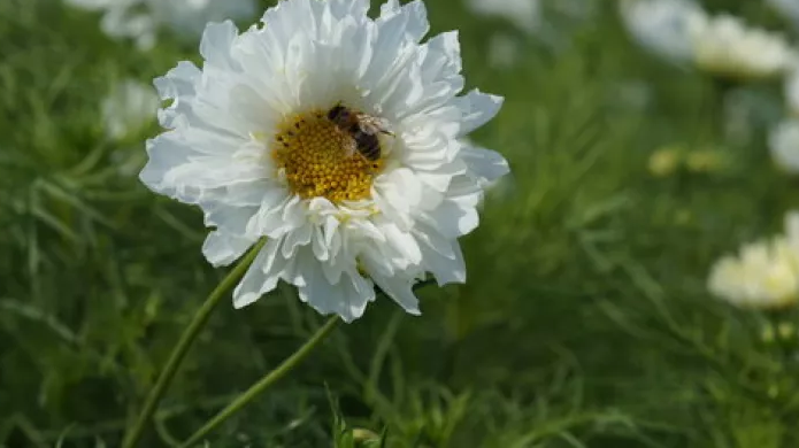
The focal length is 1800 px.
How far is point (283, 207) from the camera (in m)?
0.345
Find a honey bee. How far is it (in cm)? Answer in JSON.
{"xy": [359, 131], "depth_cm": 35.7}
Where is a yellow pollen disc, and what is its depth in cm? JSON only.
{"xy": [322, 160], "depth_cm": 35.8}
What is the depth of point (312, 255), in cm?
34.7
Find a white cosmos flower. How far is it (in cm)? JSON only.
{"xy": [309, 157], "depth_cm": 36.0}
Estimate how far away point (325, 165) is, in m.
0.358
